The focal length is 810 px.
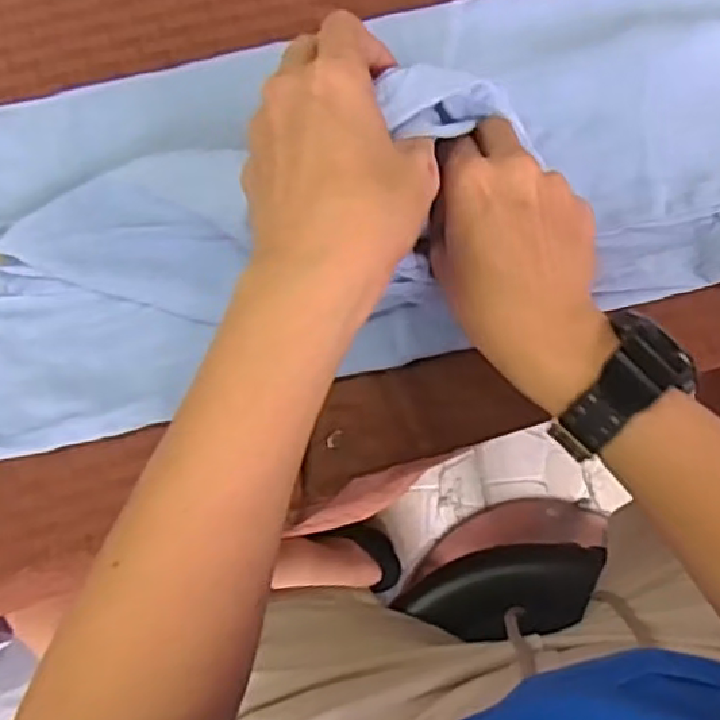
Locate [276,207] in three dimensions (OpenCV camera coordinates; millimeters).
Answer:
(-27, -59, 327)

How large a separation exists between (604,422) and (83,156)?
1.165ft

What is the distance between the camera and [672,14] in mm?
459

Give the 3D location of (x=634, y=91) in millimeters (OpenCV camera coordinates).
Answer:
(166, -160, 456)

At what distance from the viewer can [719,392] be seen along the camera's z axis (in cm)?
56.9

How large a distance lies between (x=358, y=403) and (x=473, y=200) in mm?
159

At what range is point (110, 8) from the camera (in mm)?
547

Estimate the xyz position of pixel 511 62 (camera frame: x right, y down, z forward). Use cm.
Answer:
(9.4, -17.7, 47.2)

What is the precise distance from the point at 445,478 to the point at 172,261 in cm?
68.3

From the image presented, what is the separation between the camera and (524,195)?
1.172 feet

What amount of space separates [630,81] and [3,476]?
0.42 m

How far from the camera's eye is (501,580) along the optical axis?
0.63m

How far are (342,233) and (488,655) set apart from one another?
0.32 meters

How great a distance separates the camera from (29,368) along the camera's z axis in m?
0.51

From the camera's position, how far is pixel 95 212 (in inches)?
19.21

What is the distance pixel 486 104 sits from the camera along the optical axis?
1.348 feet

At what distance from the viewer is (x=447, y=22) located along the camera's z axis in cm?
49.2
